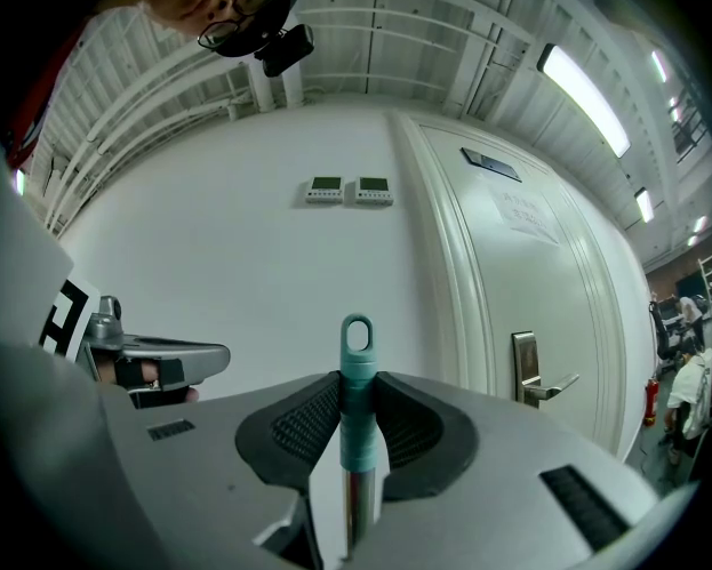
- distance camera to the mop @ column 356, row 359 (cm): 10
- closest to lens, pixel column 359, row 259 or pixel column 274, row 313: pixel column 274, row 313
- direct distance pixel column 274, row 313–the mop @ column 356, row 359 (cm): 22
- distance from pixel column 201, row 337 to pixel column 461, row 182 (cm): 77
